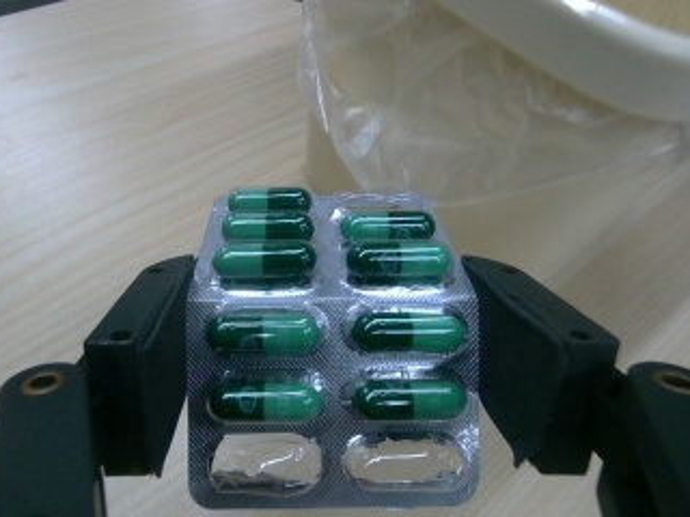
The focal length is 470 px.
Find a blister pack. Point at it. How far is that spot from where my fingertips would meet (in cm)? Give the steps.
Where the fingertips would meet: at (331, 289), depth ≈ 11.4 cm
Blister pack: at (333, 306), depth ≈ 8.4 cm
Ahead = object depth - fingertip depth = 8.4 - 11.4 = -3.0 cm
Right of the fingertips ≈ -0.2 cm
Down from the fingertips ≈ 0.1 cm
Total distance = sqrt(ahead^2 + right^2 + down^2) = sqrt((-3.0)^2 + (-0.2)^2 + 0.1^2) = 3.0 cm
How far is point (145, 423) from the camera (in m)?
0.07
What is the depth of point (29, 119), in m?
0.30
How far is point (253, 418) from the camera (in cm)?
8.0
